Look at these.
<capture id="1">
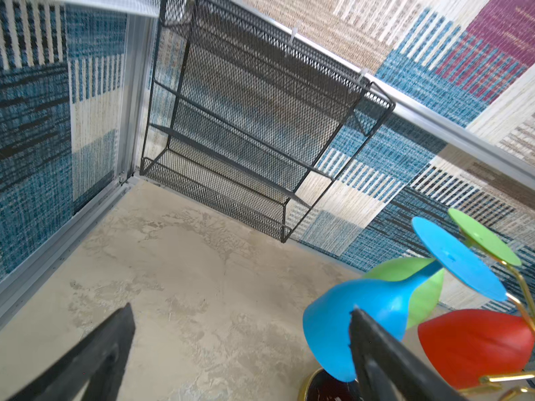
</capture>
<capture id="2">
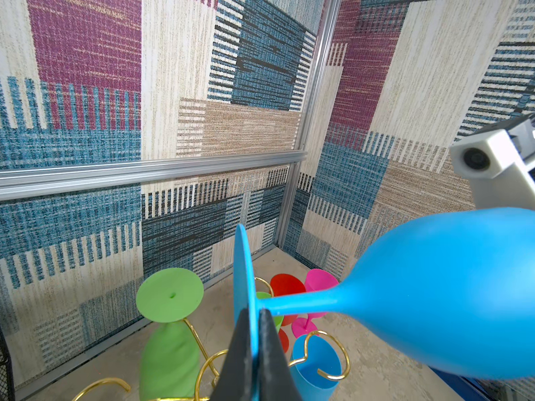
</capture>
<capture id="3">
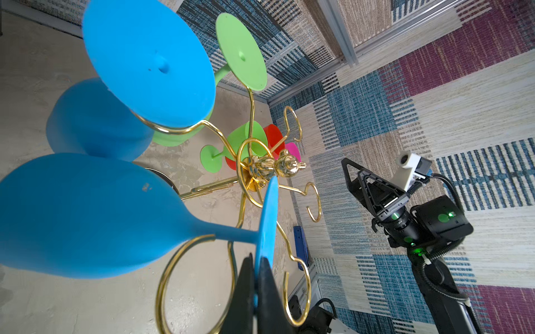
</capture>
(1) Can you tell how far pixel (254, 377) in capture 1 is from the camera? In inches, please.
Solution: 13.9 inches.
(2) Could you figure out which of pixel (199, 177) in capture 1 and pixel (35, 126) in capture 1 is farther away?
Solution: Pixel (199, 177) in capture 1.
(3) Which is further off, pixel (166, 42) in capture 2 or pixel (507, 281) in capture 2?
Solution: Pixel (166, 42) in capture 2.
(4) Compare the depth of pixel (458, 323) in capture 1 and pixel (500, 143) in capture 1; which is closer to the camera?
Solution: Pixel (458, 323) in capture 1.
